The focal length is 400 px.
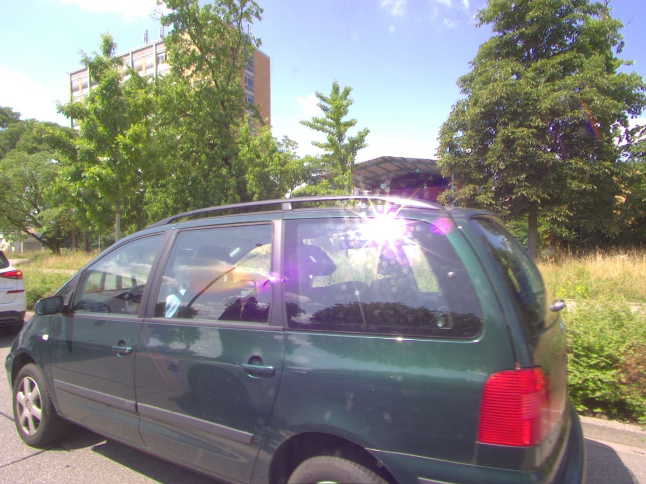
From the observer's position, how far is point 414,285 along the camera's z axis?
120 inches

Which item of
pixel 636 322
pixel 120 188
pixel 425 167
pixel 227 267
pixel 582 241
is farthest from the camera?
pixel 425 167

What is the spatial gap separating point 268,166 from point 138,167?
10.4 meters

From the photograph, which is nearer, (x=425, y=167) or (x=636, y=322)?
(x=636, y=322)

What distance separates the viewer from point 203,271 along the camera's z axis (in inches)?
119

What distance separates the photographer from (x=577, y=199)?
13.7m

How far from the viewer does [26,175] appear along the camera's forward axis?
31.2 m

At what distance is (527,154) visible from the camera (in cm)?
1310

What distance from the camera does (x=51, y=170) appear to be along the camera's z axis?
27.9 metres

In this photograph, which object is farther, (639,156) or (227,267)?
(639,156)

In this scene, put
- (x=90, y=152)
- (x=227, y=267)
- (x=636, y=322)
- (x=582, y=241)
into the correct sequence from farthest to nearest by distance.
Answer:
(x=582, y=241)
(x=90, y=152)
(x=636, y=322)
(x=227, y=267)

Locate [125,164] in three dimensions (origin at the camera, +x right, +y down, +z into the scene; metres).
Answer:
(-4.04, -1.52, 8.20)

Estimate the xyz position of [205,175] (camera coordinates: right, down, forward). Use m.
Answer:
(-6.43, -3.50, 21.88)

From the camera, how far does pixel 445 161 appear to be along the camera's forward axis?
14342mm

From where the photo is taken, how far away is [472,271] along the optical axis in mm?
1463

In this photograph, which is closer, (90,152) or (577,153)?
(90,152)

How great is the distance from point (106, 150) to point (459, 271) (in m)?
8.58

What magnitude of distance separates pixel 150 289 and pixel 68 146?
292 inches

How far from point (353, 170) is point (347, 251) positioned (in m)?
15.7

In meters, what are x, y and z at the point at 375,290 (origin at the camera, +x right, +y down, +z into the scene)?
(0.35, 0.31, 2.65)

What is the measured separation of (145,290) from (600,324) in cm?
405

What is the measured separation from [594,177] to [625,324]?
1165cm

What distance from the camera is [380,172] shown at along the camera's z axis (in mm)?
49849
